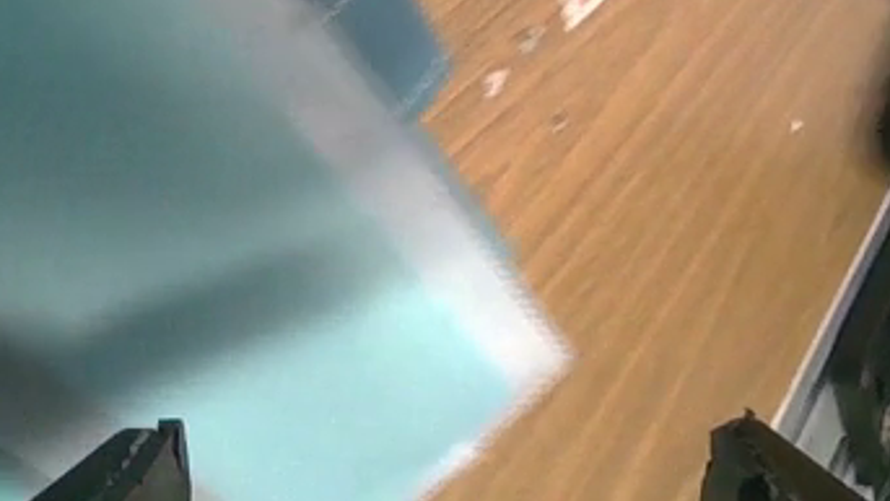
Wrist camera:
Aiming the tool tip at the card holder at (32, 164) without moving forward requires 39 millimeters to the left and 27 millimeters up.
In camera coordinates, the card holder has a depth of 95 millimeters.
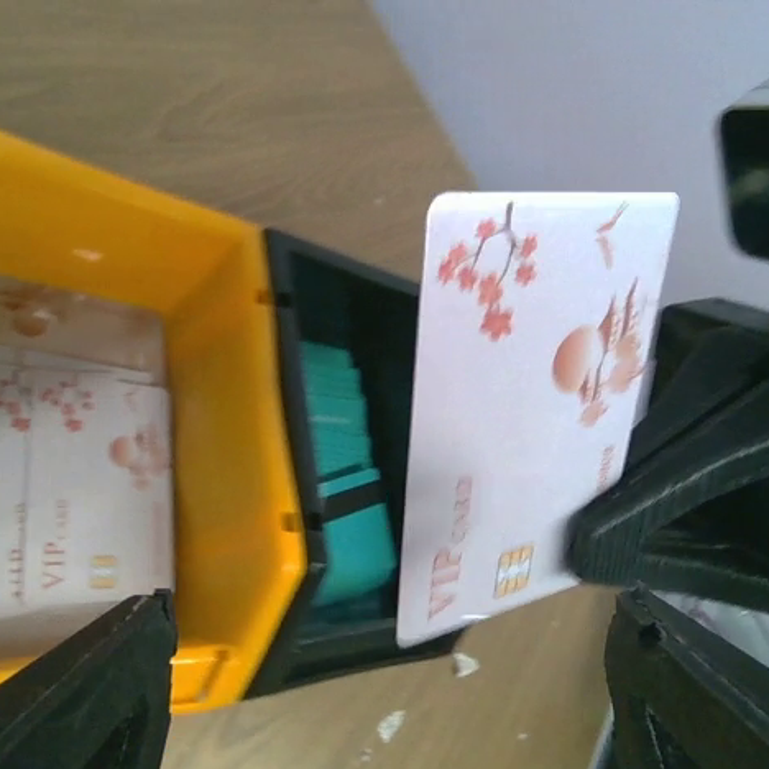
Aiming the tool tip at the card at (541, 283) without moving forward requires 24 millimeters to the right and 45 millimeters up.
In camera coordinates, the card at (541, 283) has a depth of 101 millimeters.
